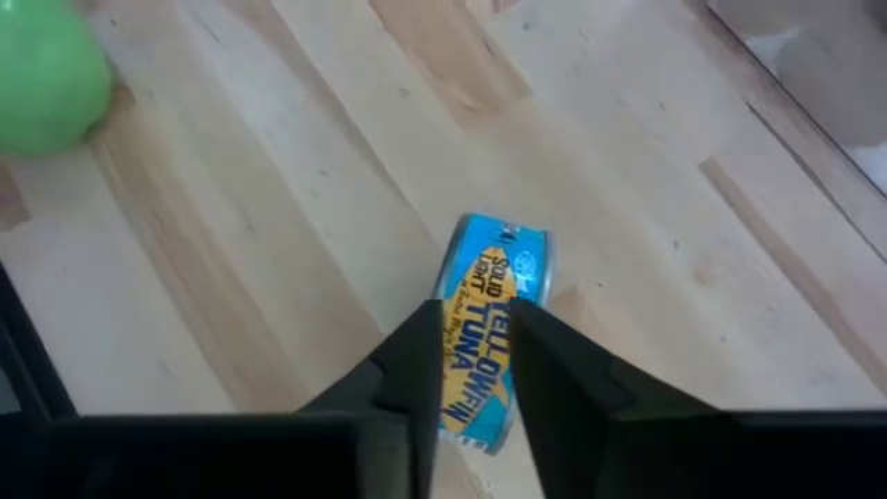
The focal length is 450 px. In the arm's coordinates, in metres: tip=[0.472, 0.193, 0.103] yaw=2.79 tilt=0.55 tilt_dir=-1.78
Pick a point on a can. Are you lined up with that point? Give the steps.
Can: pixel (484, 326)
Spot straight below the gripper: (483, 325)
Error right in the image ≈ 0.000 m
Error up in the image ≈ 0.000 m
Image right, in the arm's axes = (cos(yaw), sin(yaw)) = (cos(2.79), sin(2.79)) = (-0.939, 0.344)
Image up, in the arm's axes = (-sin(yaw), cos(yaw)) = (-0.344, -0.939)
Move = error right × image right + error up × image up = 0.000 × (-0.939, 0.344) + 0.000 × (-0.344, -0.939) = (0.000, 0.000) m
Target = tip + move = (0.472, 0.193) + (0.000, 0.000) = (0.472, 0.193) m
Length of the move = √(0.000² + 0.000²) = 0.000 m
Lined up (within 0.02 m)? 0.000 < 0.02, so yes
